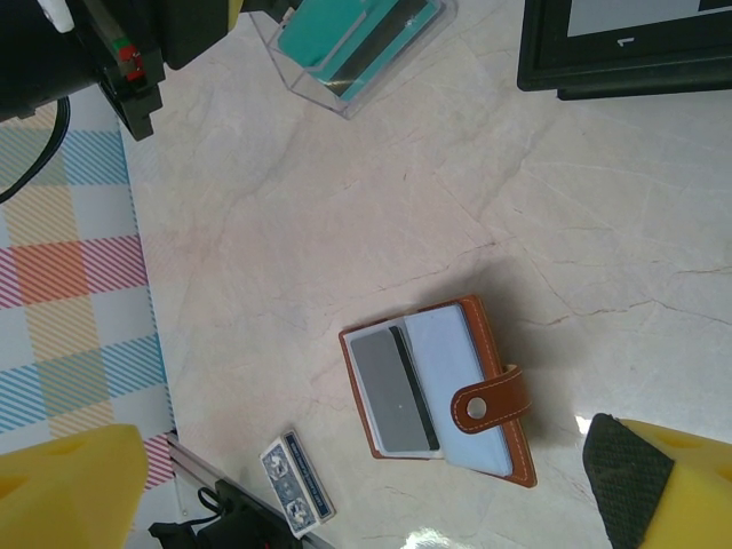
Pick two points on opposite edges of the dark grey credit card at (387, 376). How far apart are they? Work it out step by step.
True span ≈ 8.6 cm
Edges: (373, 332), (412, 451)
Span in pixels = √((412 - 373)² + (451 - 332)²) = 125 px
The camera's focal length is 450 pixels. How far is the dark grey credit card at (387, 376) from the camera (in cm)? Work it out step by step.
Depth = focal length · true span / span in pixels = 450 · 8.6 / 125 = 31.0 cm
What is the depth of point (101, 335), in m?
0.721
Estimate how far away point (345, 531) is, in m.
0.415
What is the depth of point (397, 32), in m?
0.261
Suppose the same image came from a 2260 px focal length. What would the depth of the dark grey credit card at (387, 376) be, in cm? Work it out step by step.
Depth = focal length · true span / span in pixels = 2260 · 8.6 / 125 = 155.5 cm
